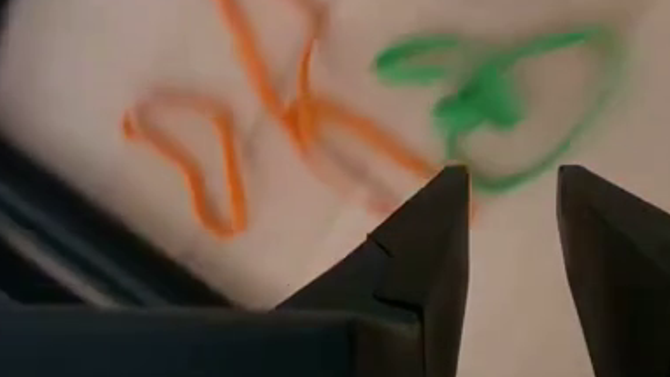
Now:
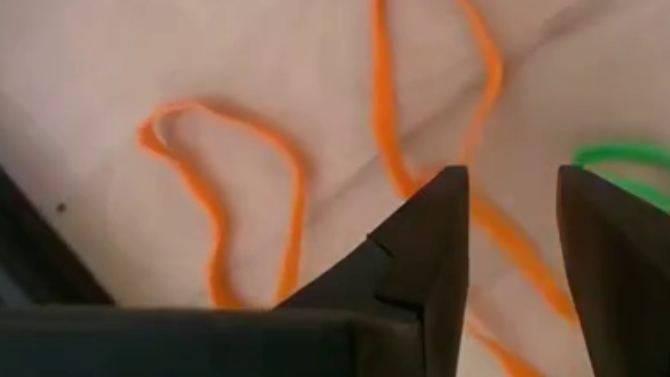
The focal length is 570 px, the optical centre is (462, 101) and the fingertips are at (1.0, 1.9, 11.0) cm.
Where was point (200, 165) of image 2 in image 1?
[166, 138]
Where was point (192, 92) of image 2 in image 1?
[142, 87]
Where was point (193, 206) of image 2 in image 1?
[170, 166]
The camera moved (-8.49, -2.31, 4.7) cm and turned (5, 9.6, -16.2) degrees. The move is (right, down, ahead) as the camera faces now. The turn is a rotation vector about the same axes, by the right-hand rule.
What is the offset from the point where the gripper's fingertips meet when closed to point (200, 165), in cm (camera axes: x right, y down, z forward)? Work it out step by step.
Same point in image 1: (166, 138)
Lens distortion: small
Corrected for the turn = (166, 138) rotated by (-5, -9.6, 16.2) degrees = (26, 86)
Parallax in x = 26 - 200 = -174 px
Pixels from centre = 26 - 462 = -436 px
Depth = (focal length * move right - pixels from centre * move ahead) / parallax = (570 * (-8.49) - (-436) * 4.7) / (-174) = (-4839.3 - (-2049.2)) / (-174) = -2790.1 / (-174) = 16.0 cm
Right of the camera = (x - centre x) * depth / focal length = (200 - 462) * 16.0 / 570 = -7.4 cm
Down from the camera = (y - centre y) * depth / focal length = (165 - 101) * 16.0 / 570 = 1.8 cm
From the fingertips = (right, down, depth) - fingertips = (-7.4, 1.8, 16.0) - (1.0, 1.9, 11.0) = (-8.4, -0.1, 5.0) cm
Between the fingers? no
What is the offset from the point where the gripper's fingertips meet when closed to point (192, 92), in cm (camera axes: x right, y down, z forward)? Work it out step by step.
Same point in image 1: (142, 87)
Lens distortion: small
Corrected for the turn = (142, 87) rotated by (-5, -9.6, 16.2) degrees = (18, 24)
Parallax in x = 18 - 192 = -174 px
Pixels from centre = 18 - 462 = -444 px
Depth = (focal length * move right - pixels from centre * move ahead) / parallax = (570 * (-8.49) - (-444) * 4.7) / (-174) = (-4839.3 - (-2086.8)) / (-174) = -2752.5 / (-174) = 15.8 cm
Right of the camera = (x - centre x) * depth / focal length = (192 - 462) * 15.8 / 570 = -7.5 cm
Down from the camera = (y - centre y) * depth / focal length = (92 - 101) * 15.8 / 570 = -0.2 cm
From the fingertips = (right, down, depth) - fingertips = (-7.5, -0.2, 15.8) - (1.0, 1.9, 11.0) = (-8.5, -2.1, 4.8) cm
Between the fingers? no
